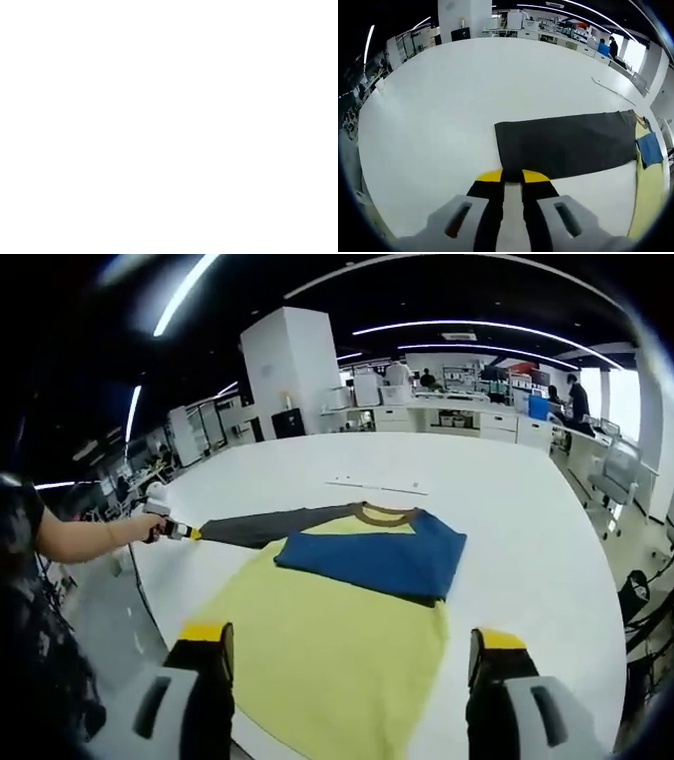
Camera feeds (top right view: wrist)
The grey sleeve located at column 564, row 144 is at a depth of 14.7 centimetres.
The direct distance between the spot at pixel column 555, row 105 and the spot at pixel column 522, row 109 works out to 6.7 centimetres.
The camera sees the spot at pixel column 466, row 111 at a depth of 19.3 centimetres.
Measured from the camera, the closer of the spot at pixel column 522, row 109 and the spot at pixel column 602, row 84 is the spot at pixel column 522, row 109.
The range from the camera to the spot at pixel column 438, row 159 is 13.8 centimetres.
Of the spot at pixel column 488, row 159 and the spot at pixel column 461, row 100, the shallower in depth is the spot at pixel column 488, row 159.
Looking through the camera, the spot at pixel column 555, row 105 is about 20.3 centimetres away.
